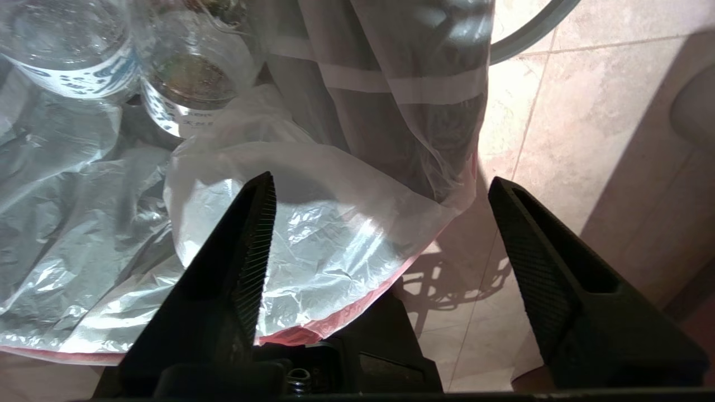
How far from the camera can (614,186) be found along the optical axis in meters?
0.594

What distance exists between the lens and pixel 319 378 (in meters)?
0.380

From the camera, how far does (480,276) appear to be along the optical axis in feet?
2.310

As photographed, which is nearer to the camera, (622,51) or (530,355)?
(622,51)

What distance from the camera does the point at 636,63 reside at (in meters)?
0.442

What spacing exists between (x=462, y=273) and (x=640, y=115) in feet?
1.224

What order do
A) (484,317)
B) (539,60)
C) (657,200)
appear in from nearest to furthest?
(539,60)
(657,200)
(484,317)

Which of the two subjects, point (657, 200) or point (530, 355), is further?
point (530, 355)

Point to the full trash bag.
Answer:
(313,245)

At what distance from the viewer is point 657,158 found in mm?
565

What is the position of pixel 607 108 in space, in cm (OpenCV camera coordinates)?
(33.9, -12.5, 48.0)

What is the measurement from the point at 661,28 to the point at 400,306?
0.523 meters

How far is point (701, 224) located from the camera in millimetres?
714

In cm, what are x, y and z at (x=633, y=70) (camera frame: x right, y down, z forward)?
(35.0, -16.4, 44.8)

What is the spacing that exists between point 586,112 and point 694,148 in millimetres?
244

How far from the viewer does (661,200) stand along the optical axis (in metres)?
0.642

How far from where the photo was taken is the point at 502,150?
0.501 metres

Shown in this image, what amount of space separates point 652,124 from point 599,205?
158 mm
